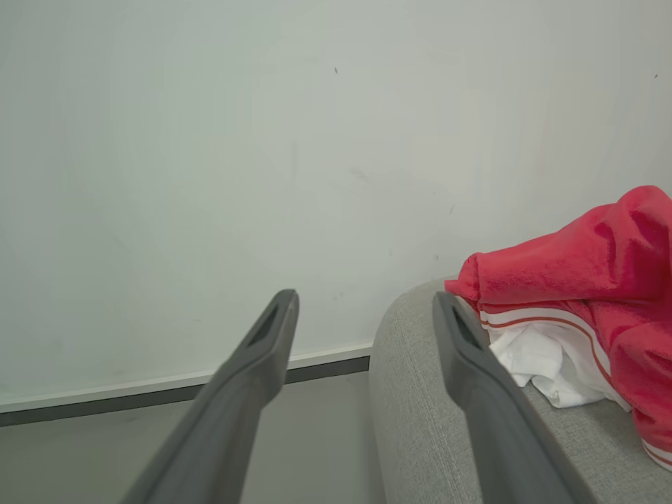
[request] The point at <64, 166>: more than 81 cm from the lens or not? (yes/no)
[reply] No.
